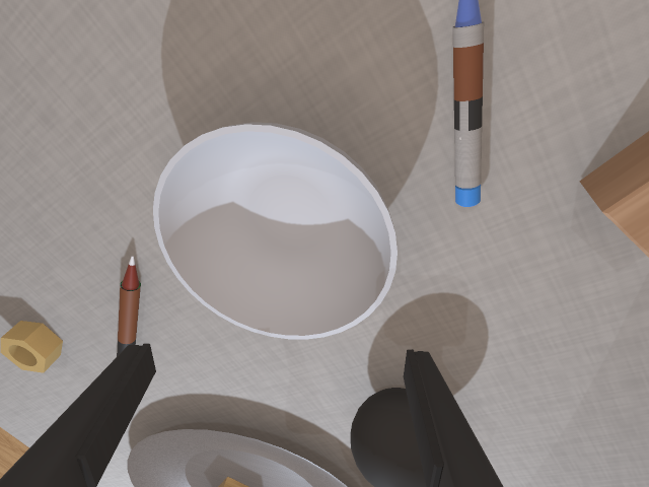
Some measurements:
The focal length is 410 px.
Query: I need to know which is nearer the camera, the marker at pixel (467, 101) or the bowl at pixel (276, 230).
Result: the marker
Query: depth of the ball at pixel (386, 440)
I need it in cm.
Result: approx. 25.3 cm
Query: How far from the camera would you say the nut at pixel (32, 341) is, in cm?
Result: approx. 33.6 cm
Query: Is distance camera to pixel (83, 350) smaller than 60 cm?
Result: yes
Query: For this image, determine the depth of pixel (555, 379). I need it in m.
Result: approx. 0.269 m
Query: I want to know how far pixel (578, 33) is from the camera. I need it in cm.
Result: approx. 16.7 cm
